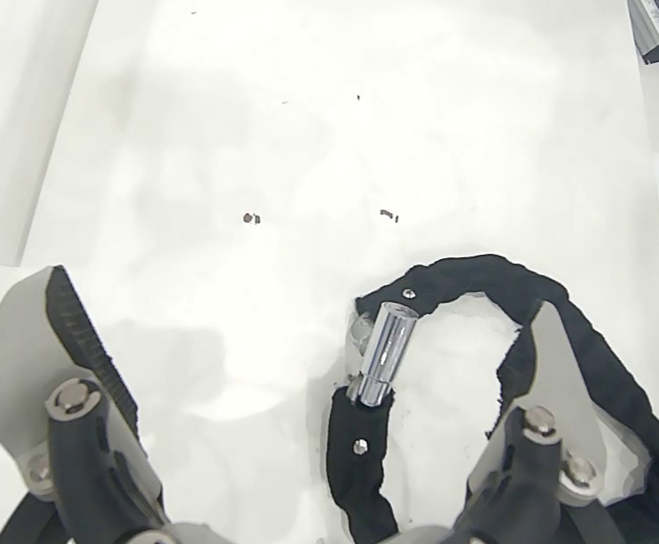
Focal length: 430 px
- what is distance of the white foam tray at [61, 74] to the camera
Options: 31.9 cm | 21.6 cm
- 21.6 cm
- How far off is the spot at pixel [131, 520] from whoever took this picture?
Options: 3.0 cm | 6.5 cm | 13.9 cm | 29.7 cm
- 6.5 cm
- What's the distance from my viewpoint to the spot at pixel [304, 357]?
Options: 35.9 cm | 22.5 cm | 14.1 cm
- 22.5 cm
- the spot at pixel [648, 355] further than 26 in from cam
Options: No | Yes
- No
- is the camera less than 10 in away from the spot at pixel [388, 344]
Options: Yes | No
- Yes
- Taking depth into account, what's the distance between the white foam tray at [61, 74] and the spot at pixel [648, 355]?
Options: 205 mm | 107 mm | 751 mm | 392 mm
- 392 mm
